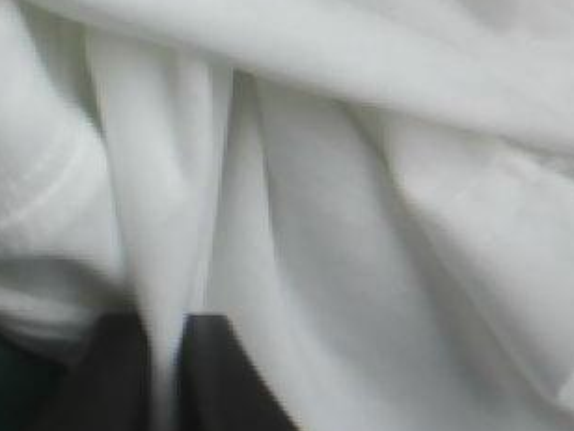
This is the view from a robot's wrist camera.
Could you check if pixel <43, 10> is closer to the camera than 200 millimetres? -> yep
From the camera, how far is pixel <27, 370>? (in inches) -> Looks like 4.2 inches.
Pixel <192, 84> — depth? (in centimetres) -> Its depth is about 9.9 centimetres.
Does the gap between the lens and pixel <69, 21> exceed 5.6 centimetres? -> yep
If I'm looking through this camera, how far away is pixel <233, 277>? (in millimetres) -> Around 110 millimetres.
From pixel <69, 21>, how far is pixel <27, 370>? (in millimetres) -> Estimated: 41 millimetres.
